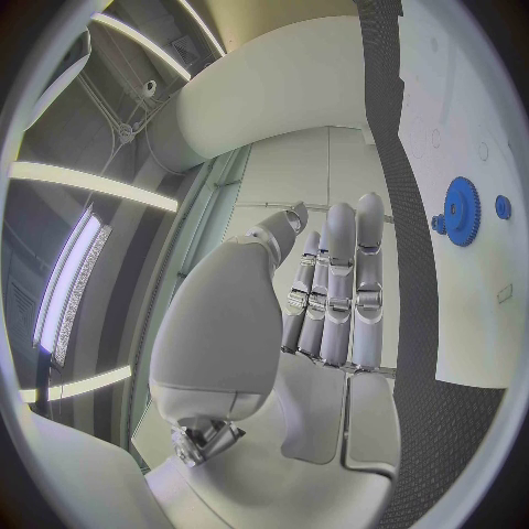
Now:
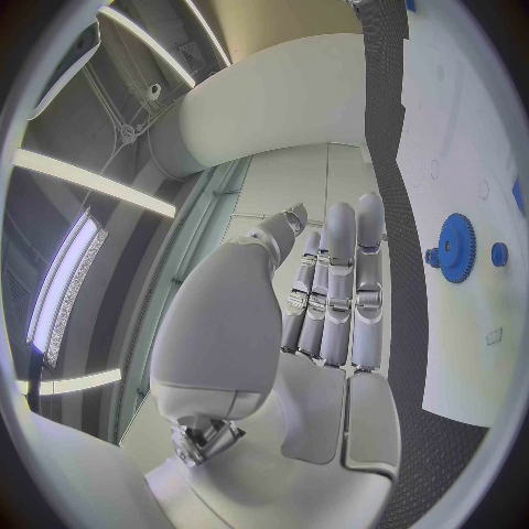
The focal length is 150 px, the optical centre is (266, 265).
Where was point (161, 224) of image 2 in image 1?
[164, 219]
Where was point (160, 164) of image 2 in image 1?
[159, 161]
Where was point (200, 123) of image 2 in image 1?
[197, 116]
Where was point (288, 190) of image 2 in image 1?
[290, 176]
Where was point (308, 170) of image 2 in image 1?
[309, 155]
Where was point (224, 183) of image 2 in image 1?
[225, 174]
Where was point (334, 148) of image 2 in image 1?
[335, 131]
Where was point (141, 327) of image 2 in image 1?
[149, 323]
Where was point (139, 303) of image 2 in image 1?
[146, 300]
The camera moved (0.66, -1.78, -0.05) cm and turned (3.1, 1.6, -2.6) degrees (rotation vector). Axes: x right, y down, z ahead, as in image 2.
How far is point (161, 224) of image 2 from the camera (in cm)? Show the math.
In image 1: (164, 219)
Lens distortion: too large to triangulate
Depth ≈ 156.0 cm
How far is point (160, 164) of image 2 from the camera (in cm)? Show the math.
In image 1: (159, 161)
Lens distortion: too large to triangulate
Depth ≈ 153.4 cm
